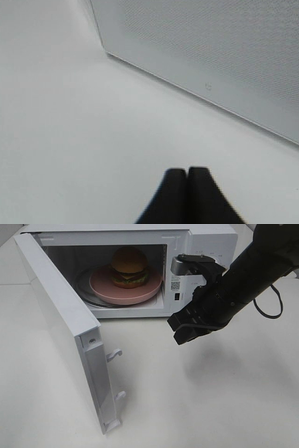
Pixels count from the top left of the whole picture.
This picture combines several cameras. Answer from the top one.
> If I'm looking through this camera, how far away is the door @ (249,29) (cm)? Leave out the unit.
33.9
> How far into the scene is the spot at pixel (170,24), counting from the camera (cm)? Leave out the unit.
40.8
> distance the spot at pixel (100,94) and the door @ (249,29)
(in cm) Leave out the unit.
19.1
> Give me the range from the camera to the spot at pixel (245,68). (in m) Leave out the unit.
0.374
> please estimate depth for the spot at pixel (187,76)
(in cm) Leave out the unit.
44.6
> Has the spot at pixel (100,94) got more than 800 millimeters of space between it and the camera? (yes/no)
No.
